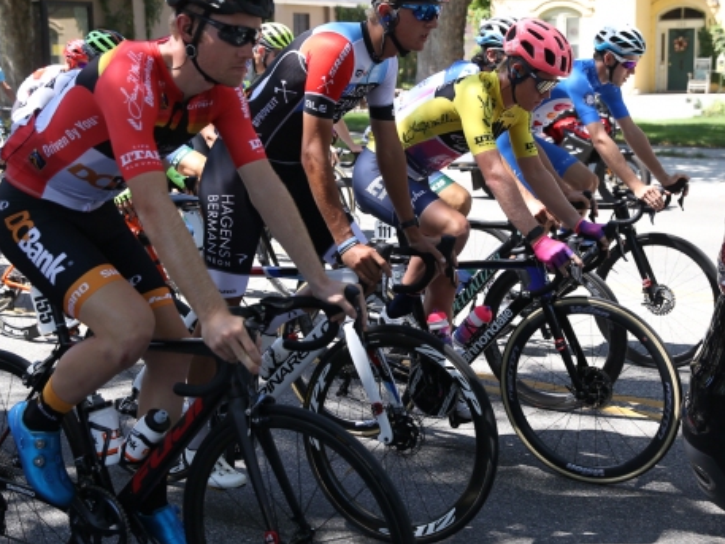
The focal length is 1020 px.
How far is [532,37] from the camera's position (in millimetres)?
4790

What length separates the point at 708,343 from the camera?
3.54 meters

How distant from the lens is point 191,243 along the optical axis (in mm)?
3077

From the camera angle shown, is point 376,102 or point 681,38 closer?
point 376,102

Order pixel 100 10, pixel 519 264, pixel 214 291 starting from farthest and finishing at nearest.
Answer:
pixel 100 10
pixel 519 264
pixel 214 291

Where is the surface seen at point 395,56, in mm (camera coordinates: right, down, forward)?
(153, -991, 4668)

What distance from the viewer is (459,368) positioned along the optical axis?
3.88 meters

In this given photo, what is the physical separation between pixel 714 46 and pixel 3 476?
139ft

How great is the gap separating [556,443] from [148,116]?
103 inches

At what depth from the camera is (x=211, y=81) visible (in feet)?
11.1

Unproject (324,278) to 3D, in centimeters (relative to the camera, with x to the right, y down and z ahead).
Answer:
(-13, 2, 340)

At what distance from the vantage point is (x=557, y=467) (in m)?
4.62

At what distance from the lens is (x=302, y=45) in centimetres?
474

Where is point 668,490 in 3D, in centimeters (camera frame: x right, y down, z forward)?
(135, 96, 450)

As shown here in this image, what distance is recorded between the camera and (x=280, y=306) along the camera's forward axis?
3.16 meters

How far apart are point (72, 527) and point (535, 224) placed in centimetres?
233

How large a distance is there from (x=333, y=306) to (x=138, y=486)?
2.84 ft

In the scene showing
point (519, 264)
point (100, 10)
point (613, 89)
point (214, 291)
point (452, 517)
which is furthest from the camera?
point (100, 10)

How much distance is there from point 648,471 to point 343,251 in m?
1.76

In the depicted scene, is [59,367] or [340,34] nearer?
[59,367]

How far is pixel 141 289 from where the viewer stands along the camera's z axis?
12.2ft

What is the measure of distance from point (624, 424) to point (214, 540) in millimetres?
2501

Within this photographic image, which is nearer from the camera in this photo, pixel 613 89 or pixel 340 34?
pixel 340 34
